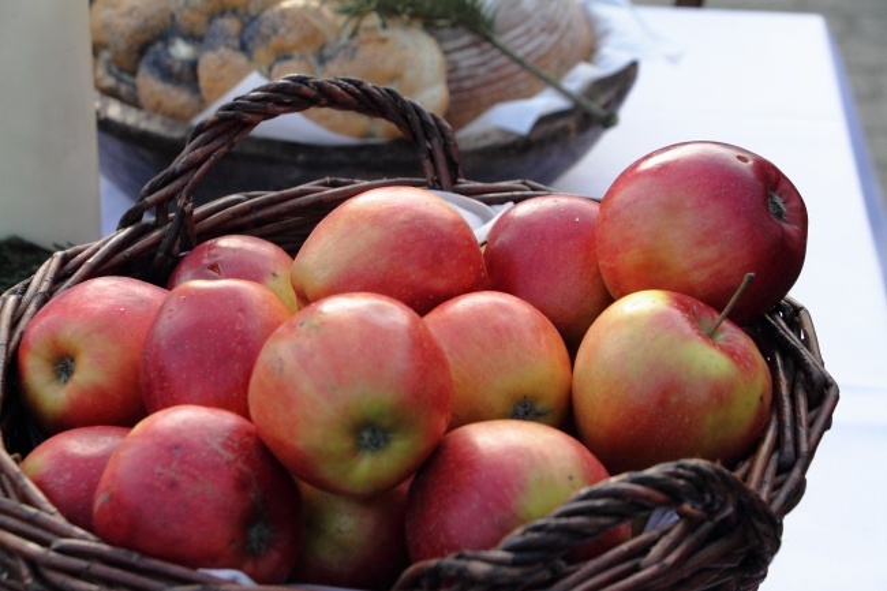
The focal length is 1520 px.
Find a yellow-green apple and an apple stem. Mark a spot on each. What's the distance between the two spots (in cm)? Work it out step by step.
Yellow-green apple: pixel (496, 485), depth ≈ 52.1 cm
Apple stem: pixel (730, 305), depth ≈ 56.7 cm
Gap in the image plane ≈ 10.9 cm
Depth gap = 56.7 - 52.1 = 4.6 cm
Straight-line distance = √(gap in the image plane² + depth gap²) = √(10.9² + 4.6²) = 11.8 cm
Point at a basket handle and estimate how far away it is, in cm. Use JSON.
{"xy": [292, 103], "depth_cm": 65.9}
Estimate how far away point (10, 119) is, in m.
0.763
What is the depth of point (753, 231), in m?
0.610
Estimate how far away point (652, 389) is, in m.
0.564
